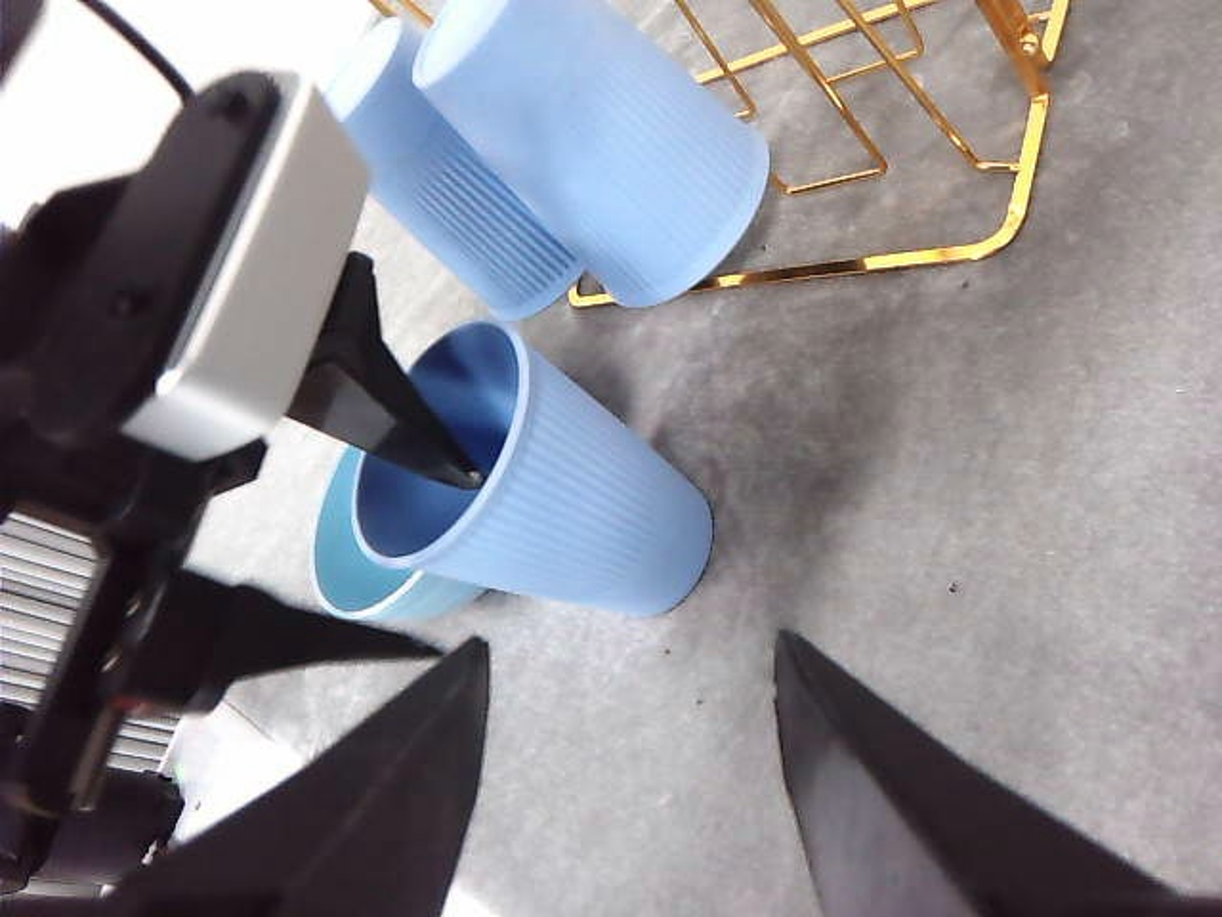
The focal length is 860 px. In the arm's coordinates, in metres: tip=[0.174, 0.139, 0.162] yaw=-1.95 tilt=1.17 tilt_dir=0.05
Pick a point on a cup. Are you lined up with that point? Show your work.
Cup: pixel (434, 182)
Spot straight below the gripper: (1047, 836)
Gap right in the image ≈ -0.119 m
Gap up in the image ≈ 0.231 m
Image right, in the arm's axes = (cos(yaw), sin(yaw)) = (cos(-1.95), sin(-1.95)) = (-0.370, -0.929)
Image up, in the arm's axes = (-sin(yaw), cos(yaw)) = (0.929, -0.370)
Move = gap right · image right + gap up · image up = -0.119 · (-0.370, -0.929) + 0.231 · (0.929, -0.370) = (0.259, 0.025) m
Target = tip + move = (0.174, 0.139) + (0.259, 0.025) = (0.433, 0.164) m
Length of the move = √(0.259² + 0.025²) = 0.260 m
Lined up (within 0.02 m)? 0.260 ≥ 0.02, so no
